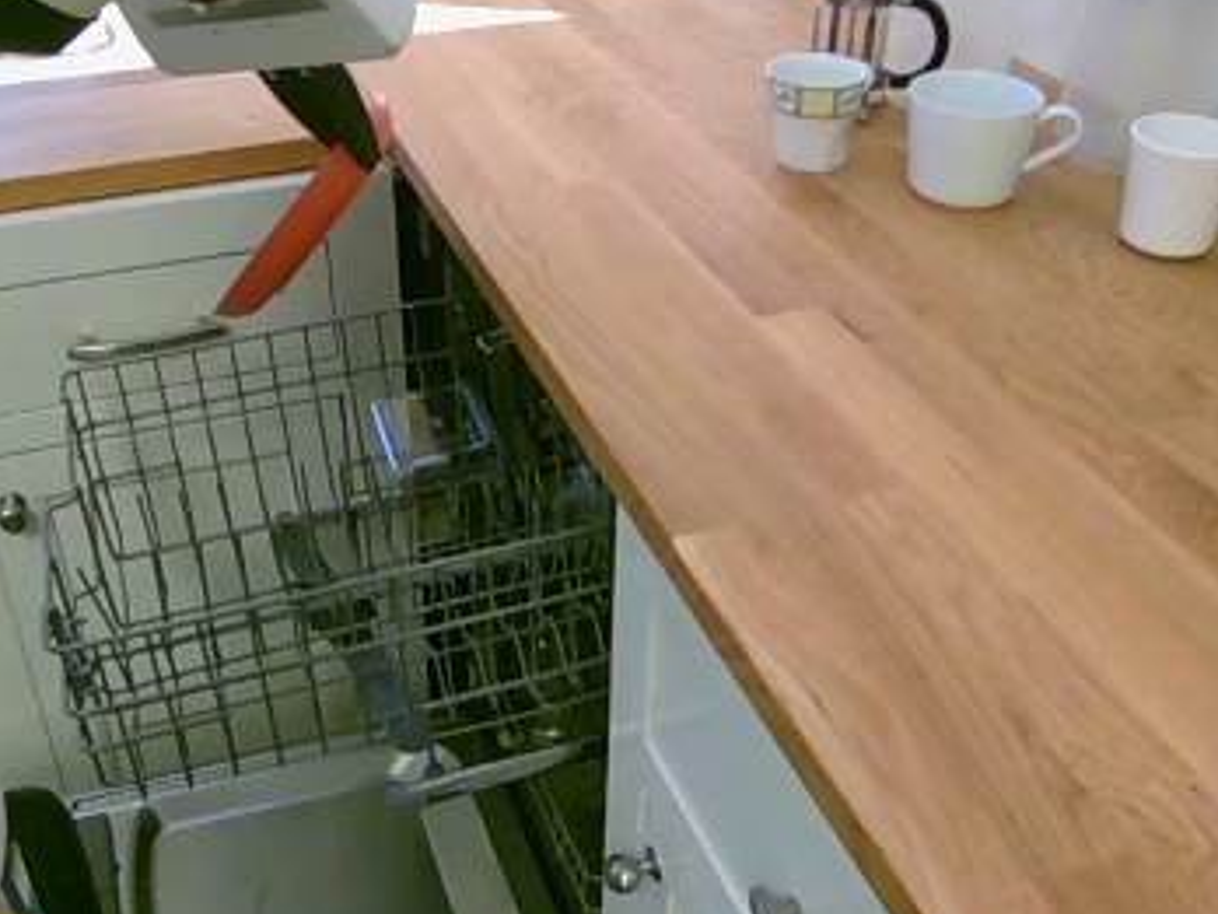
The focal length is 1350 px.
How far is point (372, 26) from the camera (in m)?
0.757
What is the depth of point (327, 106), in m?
0.854
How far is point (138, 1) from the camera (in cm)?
82.2
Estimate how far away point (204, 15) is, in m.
0.814
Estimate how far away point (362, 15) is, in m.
0.750
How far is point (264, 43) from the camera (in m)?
0.810
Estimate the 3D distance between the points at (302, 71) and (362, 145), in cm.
7.0
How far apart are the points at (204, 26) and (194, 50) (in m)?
0.030
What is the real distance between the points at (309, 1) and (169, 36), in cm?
12.7
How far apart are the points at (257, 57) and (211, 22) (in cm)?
3.3
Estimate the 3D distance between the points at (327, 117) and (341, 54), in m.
0.079
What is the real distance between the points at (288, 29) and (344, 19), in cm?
4.7
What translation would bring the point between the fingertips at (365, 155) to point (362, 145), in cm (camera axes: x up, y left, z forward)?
0.3, 0.0, -1.9
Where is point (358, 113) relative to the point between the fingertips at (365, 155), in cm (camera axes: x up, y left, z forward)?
2.2, 0.1, -2.9
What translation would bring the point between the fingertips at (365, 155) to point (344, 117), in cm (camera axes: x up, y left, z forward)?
1.7, 0.8, -4.2
